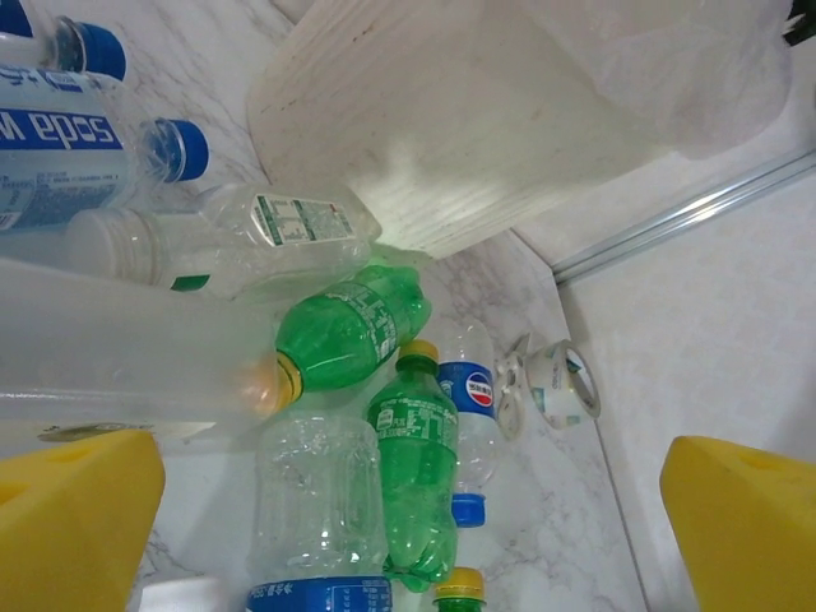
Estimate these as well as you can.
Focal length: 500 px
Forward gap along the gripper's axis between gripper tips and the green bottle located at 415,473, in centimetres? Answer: 13.4
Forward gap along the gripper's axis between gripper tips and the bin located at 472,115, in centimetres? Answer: 24.3
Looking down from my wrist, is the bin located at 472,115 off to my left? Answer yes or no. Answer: no
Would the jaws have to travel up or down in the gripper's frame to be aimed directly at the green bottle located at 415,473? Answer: down
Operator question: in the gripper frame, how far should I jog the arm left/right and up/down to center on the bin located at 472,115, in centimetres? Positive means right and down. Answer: (3.4, -2.5)
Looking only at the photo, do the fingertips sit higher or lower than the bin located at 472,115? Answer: lower
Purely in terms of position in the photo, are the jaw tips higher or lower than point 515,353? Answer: lower
